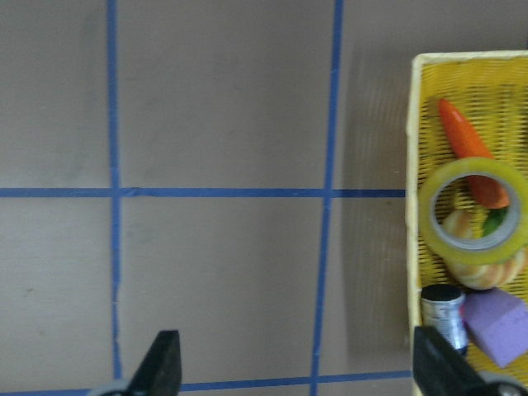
To tow the tape toward the nearer side edge of the picture, do you pull it left?
(1) no
(2) yes
1
Which edge of the image, right or left, is the tape closer to than the gripper is?
(1) right
(2) left
1
A puck slides from the carrot horizontally toward the left border of the image. Will it go over the image's central vertical line?
(1) yes
(2) no
1
Relative to the gripper, which way, right or left in the camera view, is the carrot's sideways misalignment?
(1) right
(2) left
1
